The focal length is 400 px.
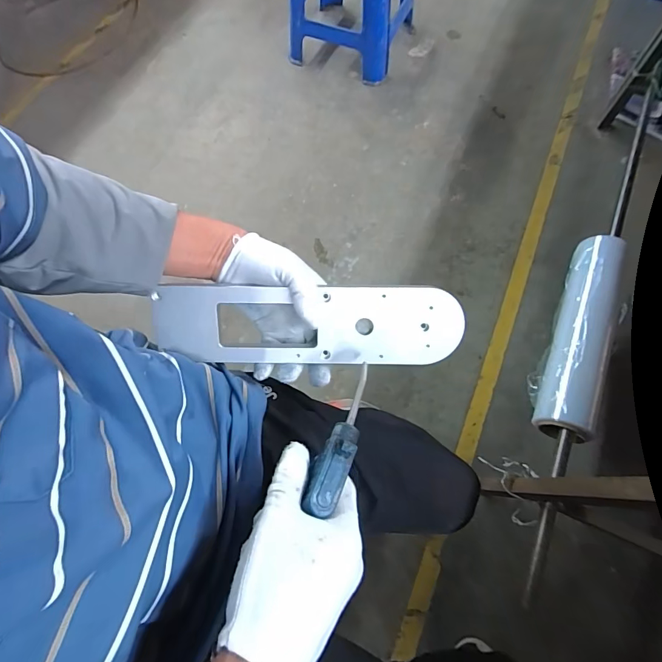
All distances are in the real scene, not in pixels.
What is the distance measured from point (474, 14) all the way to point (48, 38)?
1489mm

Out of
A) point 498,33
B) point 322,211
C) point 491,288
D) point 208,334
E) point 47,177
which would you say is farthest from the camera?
point 498,33

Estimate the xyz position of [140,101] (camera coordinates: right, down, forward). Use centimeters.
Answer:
(-63.1, -76.0, 131.2)

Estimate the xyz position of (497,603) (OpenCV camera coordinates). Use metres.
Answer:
(0.324, 0.531, 0.772)

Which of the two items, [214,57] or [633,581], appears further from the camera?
[214,57]

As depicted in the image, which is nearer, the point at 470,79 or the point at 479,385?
the point at 479,385

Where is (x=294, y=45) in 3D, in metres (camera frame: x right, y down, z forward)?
(-0.115, -0.913, 1.266)

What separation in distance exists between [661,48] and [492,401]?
88.4 cm

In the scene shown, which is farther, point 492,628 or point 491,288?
point 491,288

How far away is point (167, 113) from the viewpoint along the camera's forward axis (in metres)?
1.292

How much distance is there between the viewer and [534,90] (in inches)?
45.63

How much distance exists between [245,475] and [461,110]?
124.0cm

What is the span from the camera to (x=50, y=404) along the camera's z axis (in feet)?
0.821

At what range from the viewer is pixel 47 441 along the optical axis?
238 millimetres

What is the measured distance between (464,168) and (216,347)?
1013 millimetres

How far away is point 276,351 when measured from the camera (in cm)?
40.6

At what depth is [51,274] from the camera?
33.1 centimetres

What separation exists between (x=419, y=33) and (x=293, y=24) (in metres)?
0.410

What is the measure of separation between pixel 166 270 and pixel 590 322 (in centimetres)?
79.0

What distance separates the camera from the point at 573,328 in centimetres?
76.3

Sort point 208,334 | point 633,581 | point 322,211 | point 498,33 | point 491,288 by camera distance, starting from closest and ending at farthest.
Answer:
1. point 208,334
2. point 633,581
3. point 491,288
4. point 322,211
5. point 498,33

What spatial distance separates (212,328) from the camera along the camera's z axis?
15.72 inches

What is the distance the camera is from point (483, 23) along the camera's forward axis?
1.268 metres
